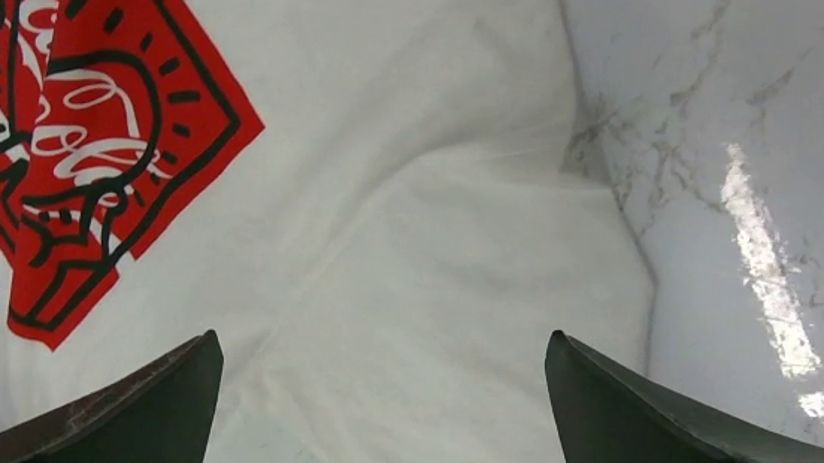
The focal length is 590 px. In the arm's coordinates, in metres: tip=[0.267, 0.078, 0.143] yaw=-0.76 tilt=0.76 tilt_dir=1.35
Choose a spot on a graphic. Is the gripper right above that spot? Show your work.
Graphic: pixel (78, 130)
Where the gripper would land: (510, 251)
Gap right in the image ≈ -0.258 m
Gap up in the image ≈ 0.055 m
Image right, in the arm's axes = (cos(yaw), sin(yaw)) = (cos(-0.76), sin(-0.76)) = (0.725, -0.689)
Image up, in the arm's axes = (-sin(yaw), cos(yaw)) = (0.689, 0.725)
Move = gap right × image right + gap up × image up = -0.258 × (0.725, -0.689) + 0.055 × (0.689, 0.725) = (-0.149, 0.218) m
Goal = tip + move = (0.267, 0.078) + (-0.149, 0.218) = (0.118, 0.296) m
Length of the move = √((-0.149)² + 0.218²) = 0.264 m
Lined up (within 0.02 m)? 0.264 ≥ 0.02, so no
